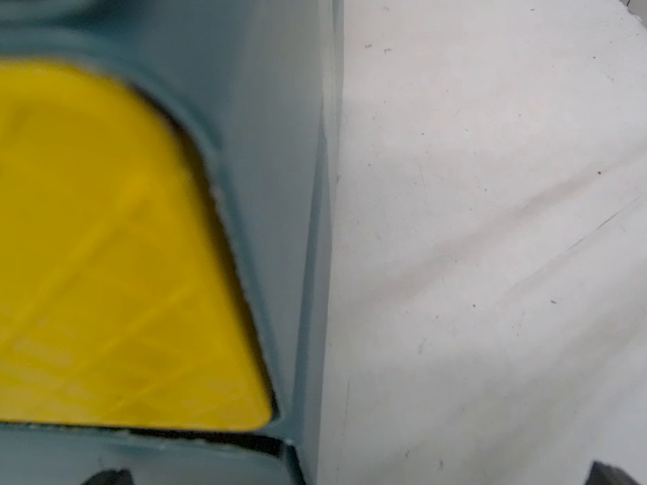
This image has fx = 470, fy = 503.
What is the depth value of pixel column 446, row 190? Answer: Looks like 22.2 cm.
From the camera's point of view, which is nearer: pixel column 354, row 393 or pixel column 384, row 268? Answer: I'd say pixel column 354, row 393.
distance from pixel column 446, row 190 to pixel column 354, row 393? Answer: Close to 10.2 cm.
How much distance separates the camera from pixel column 366, row 59? Answer: Depth: 28.7 cm.
distance from pixel column 384, row 268 to pixel column 366, row 59? Answer: roughly 14.5 cm
